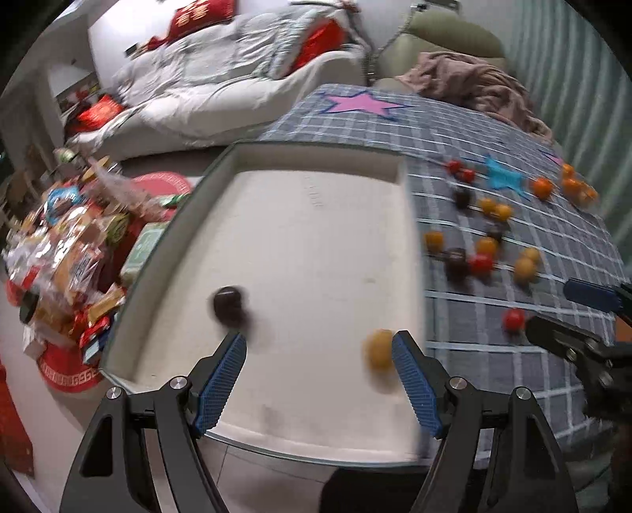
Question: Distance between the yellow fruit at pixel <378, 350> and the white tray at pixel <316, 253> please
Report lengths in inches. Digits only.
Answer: 3.7

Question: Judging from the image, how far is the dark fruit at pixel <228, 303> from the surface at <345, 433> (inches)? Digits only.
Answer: 4.3

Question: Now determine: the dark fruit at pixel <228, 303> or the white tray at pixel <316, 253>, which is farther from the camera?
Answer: white tray

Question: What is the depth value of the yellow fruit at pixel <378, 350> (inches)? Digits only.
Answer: 5.3

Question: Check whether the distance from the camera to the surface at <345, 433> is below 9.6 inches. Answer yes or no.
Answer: Yes

